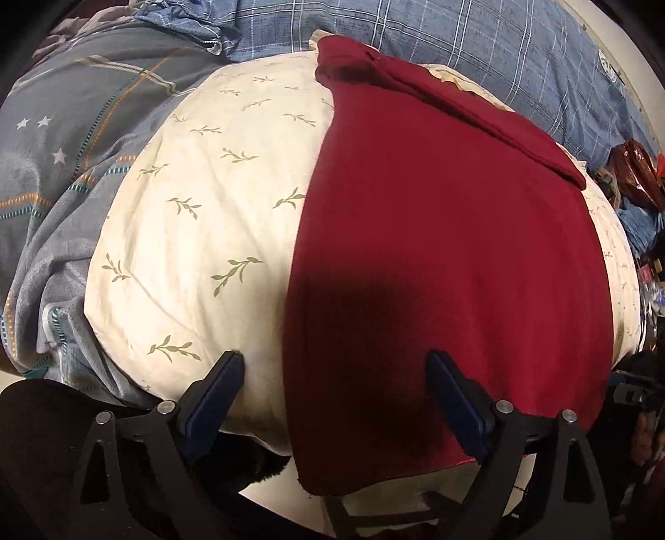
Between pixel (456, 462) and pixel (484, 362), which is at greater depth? pixel (484, 362)
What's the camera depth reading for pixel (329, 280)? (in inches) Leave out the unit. 4.8
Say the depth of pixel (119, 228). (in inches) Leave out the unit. 4.5
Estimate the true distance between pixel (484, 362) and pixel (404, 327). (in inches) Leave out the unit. 2.0
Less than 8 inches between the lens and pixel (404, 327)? Yes.
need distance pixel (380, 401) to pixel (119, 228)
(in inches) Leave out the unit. 6.8
